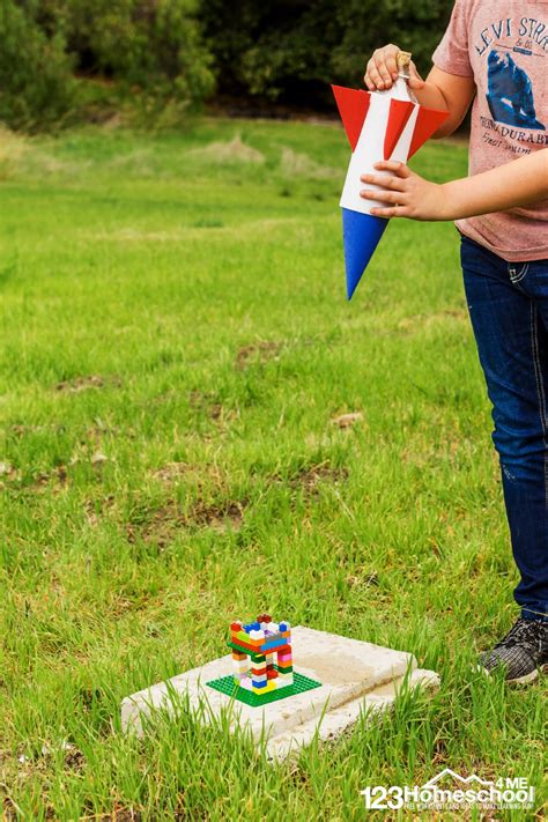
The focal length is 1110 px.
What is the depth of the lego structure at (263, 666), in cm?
266.8
